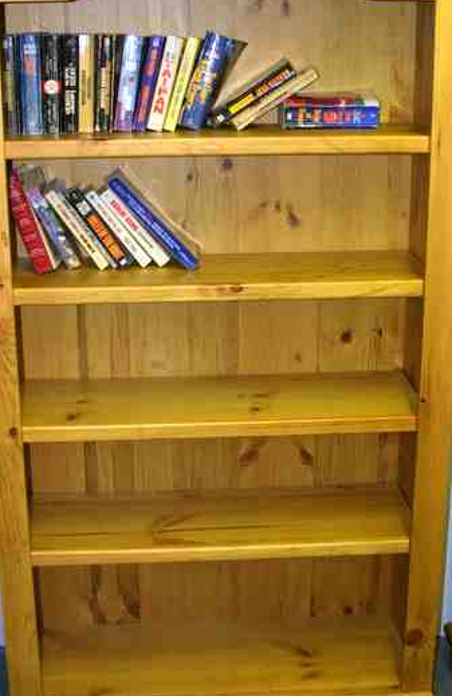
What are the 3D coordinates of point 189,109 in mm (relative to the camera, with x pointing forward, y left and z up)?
(2004, 73, 480)

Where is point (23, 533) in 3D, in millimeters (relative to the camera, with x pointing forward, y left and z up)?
(2109, 427, -390)

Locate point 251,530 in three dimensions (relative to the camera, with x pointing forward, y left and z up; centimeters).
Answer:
(221, -6, -40)

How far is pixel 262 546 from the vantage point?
214 cm

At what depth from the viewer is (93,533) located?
2214 millimetres

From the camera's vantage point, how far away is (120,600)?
8.20ft

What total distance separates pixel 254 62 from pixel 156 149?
39cm

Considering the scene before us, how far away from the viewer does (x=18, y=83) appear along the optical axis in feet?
6.44

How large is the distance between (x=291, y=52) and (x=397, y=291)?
579mm

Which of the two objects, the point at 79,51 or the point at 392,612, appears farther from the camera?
the point at 392,612

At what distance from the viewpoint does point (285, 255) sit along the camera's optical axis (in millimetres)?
2224

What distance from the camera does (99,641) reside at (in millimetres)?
2432

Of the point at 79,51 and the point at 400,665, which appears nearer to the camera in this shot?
the point at 79,51

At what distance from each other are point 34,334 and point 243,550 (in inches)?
26.6

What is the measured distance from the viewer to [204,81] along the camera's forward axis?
1990mm

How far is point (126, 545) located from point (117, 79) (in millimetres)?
974

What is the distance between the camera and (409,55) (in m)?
2.16

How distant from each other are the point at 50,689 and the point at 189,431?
28.5 inches

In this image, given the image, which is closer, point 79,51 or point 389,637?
point 79,51

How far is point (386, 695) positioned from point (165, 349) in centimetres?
93

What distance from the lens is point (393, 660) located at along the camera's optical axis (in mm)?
2360
